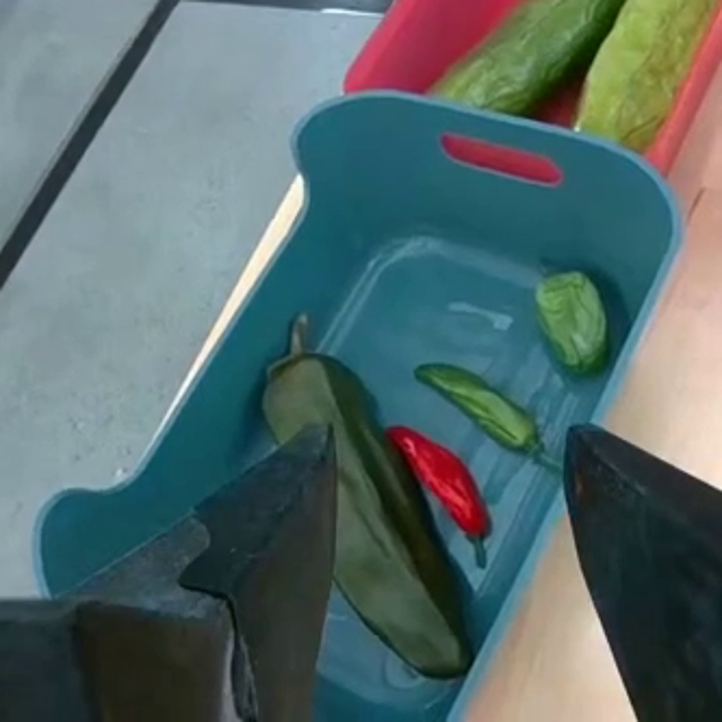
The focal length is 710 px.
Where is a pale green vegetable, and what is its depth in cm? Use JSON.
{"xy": [564, 295], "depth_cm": 25.9}
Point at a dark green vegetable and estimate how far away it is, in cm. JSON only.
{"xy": [395, 579], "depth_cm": 22.7}
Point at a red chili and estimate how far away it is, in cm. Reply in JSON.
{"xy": [434, 462], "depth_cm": 26.2}
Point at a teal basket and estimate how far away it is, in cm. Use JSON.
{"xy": [430, 235], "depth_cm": 30.4}
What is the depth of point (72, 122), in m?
1.724
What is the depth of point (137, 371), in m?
1.359
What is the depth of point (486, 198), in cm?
27.0
